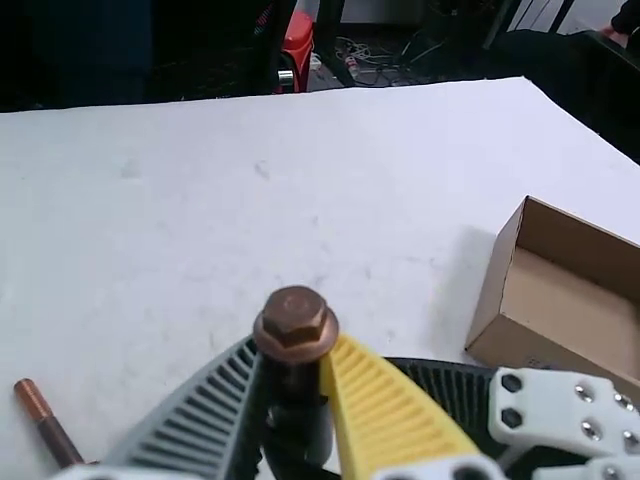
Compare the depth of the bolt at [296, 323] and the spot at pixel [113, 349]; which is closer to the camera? bolt at [296, 323]
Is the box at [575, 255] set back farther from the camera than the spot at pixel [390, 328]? yes
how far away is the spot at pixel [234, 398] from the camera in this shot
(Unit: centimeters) 9.7
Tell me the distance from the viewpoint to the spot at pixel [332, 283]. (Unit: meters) 0.360
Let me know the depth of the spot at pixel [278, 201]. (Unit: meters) 0.414
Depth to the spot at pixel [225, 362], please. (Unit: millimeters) 110
